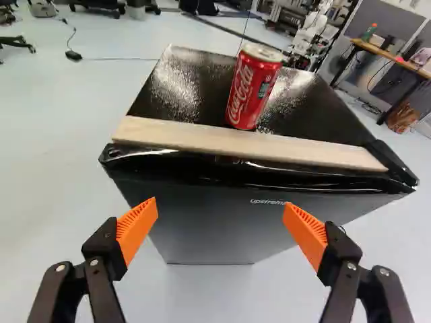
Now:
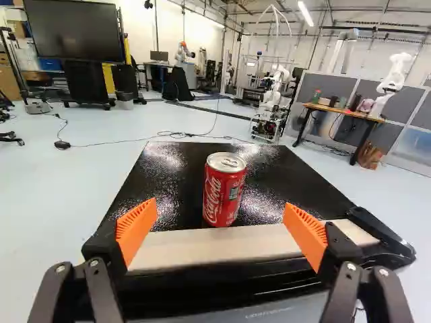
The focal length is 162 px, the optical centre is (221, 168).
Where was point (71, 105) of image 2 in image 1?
[77, 9]
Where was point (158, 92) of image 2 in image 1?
[175, 0]
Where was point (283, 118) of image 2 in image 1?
[322, 55]
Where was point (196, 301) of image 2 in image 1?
[215, 176]
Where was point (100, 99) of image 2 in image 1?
[108, 3]
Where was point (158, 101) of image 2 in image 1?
[174, 12]
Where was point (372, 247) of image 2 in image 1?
[378, 173]
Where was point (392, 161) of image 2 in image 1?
[424, 129]
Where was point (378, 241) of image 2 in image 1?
[386, 169]
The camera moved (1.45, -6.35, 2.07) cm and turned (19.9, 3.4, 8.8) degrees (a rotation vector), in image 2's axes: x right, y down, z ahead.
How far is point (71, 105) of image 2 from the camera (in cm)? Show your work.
In image 1: (77, 9)
Lens distortion: too large to triangulate
Depth by eye ~ 361.6 cm
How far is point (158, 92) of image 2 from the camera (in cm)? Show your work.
In image 1: (175, 0)
Lens distortion: too large to triangulate
Depth by eye ~ 600.4 cm
